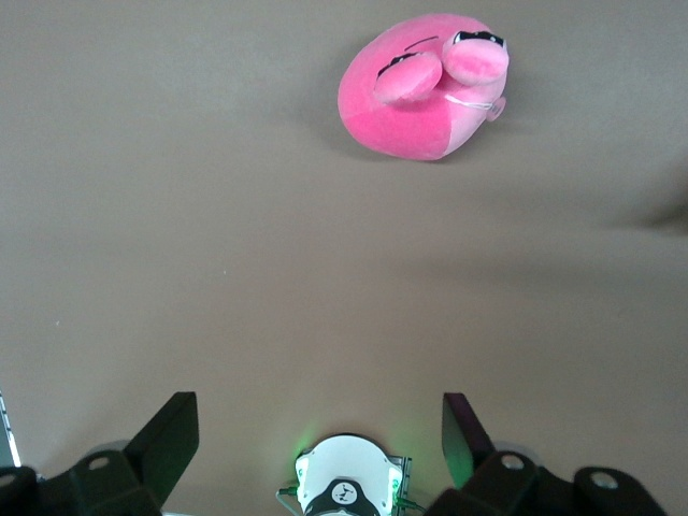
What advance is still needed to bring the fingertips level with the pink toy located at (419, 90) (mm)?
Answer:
199 millimetres
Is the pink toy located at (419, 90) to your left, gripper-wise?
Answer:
no
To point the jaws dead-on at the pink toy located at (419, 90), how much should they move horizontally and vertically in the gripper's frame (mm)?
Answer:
71 millimetres right, 189 millimetres up
